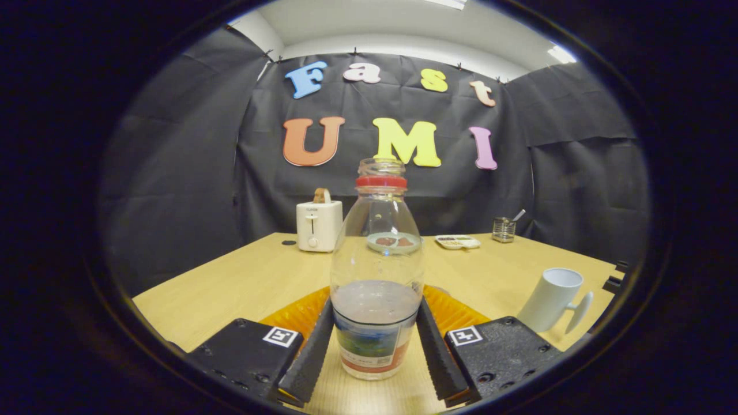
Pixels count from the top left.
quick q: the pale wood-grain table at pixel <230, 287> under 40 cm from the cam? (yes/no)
yes
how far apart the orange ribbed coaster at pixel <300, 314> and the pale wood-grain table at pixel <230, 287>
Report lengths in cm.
The distance of the orange ribbed coaster at pixel <300, 314> from the pale wood-grain table at pixel <230, 287> is about 28.0 cm.
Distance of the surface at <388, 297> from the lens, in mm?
The surface at <388, 297> is at a depth of 99 mm.
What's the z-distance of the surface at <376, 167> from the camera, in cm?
In camera coordinates, the surface at <376, 167> has a depth of 11.2 cm.
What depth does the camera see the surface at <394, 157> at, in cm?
The depth of the surface at <394, 157> is 82.1 cm.
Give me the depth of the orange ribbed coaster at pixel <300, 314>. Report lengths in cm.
In camera coordinates, the orange ribbed coaster at pixel <300, 314> has a depth of 9.8 cm.
